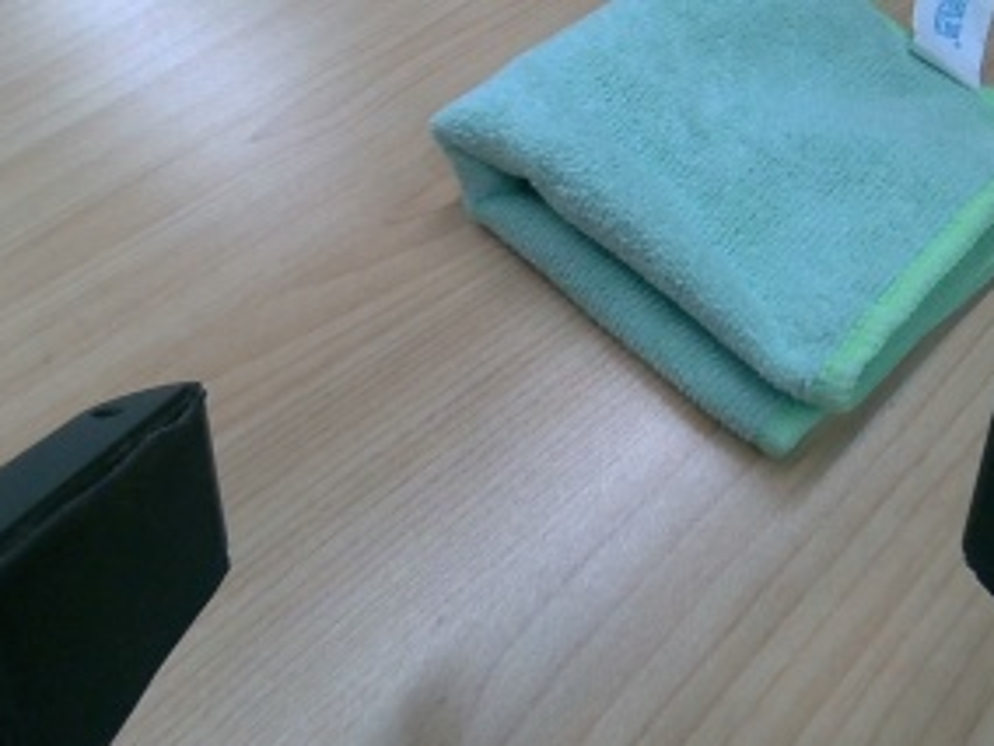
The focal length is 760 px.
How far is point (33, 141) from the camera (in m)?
0.227
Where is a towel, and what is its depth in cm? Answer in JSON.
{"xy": [764, 190], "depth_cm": 18.0}
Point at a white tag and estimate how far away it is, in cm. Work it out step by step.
Location: (950, 47)
Opposite edges: (915, 43), (985, 43)
Size in pixels = 985 - 915 = 70 px
Actual size ≈ 2.0 cm
Distance = focal length * actual size / size in pixels = 760 * 2.0 / 70 = 21.7 cm
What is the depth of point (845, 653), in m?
0.152
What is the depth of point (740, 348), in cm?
16.4
